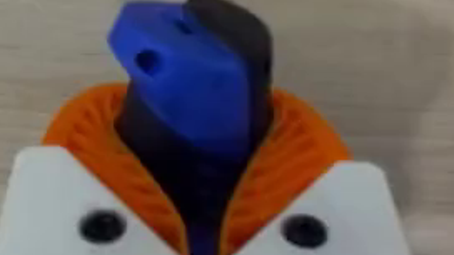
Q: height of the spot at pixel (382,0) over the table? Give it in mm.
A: 0
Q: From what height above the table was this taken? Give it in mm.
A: 264
